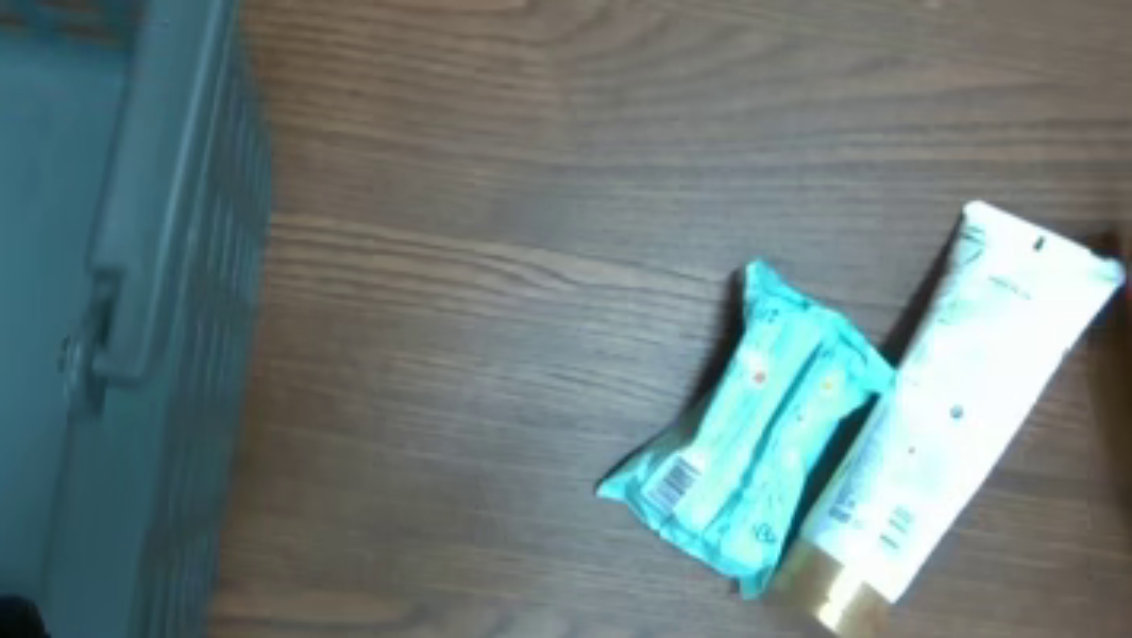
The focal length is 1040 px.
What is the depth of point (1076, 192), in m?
0.507
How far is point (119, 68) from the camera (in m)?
0.458
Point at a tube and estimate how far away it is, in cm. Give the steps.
Position in the image: (1028, 285)
Endpoints: (843, 637), (1048, 234)
Apparent size = √((1048 − 843)² + (637 − 234)²) = 452 px
True size ≈ 20.4 cm
Distance = focal length × true size ÷ apparent size = 1040 × 20.4 ÷ 452 = 46.9 cm
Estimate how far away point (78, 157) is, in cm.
45.6
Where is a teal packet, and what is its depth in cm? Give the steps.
Position in the image: (709, 483)
Endpoints: (676, 546), (834, 310)
Apparent size = √((834 − 676)² + (546 − 310)²) = 284 px
True size ≈ 12.3 cm
Distance = focal length × true size ÷ apparent size = 1040 × 12.3 ÷ 284 = 45.0 cm
